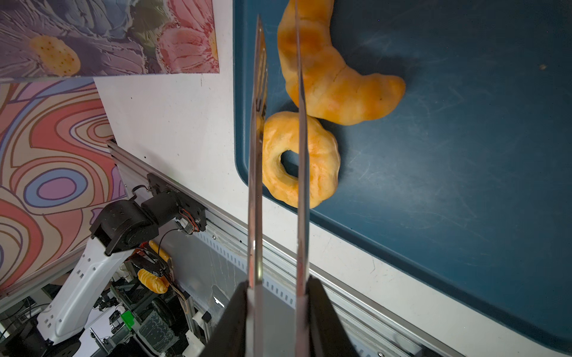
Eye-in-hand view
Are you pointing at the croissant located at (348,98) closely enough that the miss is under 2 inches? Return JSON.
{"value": false}
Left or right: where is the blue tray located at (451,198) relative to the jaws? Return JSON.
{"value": "right"}
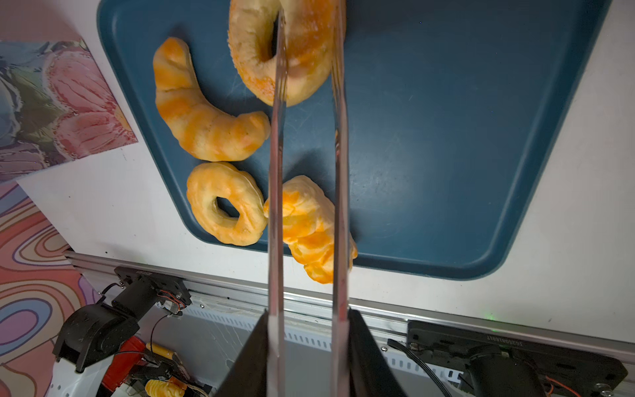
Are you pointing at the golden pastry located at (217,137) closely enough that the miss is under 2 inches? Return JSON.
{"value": false}
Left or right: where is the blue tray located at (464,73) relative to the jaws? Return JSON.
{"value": "right"}
